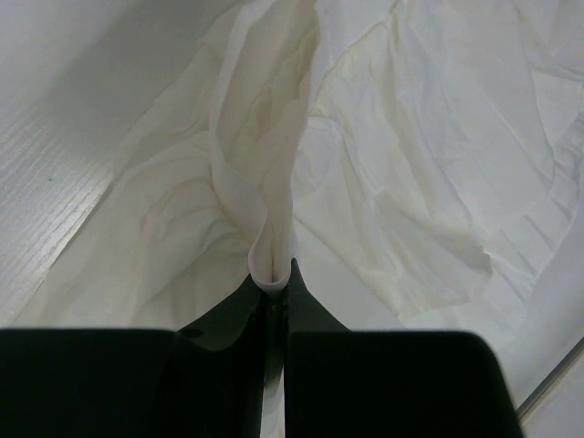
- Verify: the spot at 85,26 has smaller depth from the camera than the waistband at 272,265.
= nope
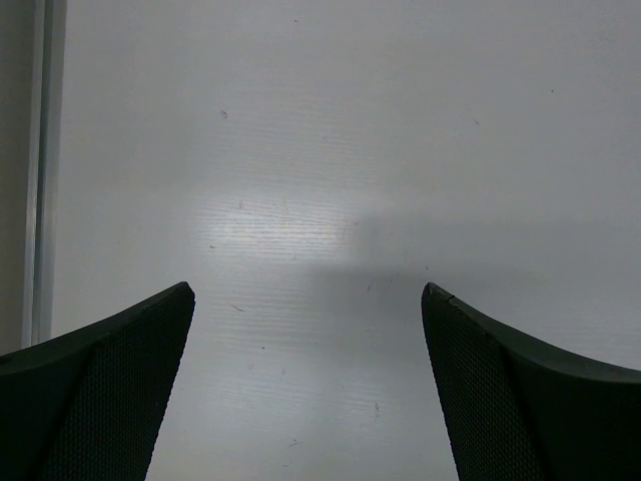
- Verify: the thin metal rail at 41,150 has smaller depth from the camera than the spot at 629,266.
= nope
